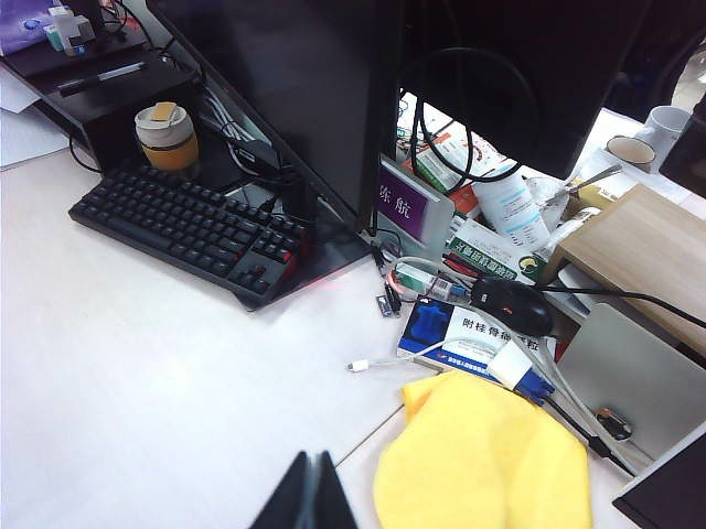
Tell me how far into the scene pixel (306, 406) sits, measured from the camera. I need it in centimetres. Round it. About 61 cm.
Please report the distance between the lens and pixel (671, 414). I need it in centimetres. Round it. About 53 cm.
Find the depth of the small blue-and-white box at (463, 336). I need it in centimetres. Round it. About 66 cm.
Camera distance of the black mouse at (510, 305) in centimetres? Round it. About 66 cm.
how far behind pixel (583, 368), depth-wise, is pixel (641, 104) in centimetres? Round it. About 95 cm.
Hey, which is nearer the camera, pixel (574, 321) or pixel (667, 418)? Pixel (667, 418).
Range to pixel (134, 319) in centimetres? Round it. About 68 cm.
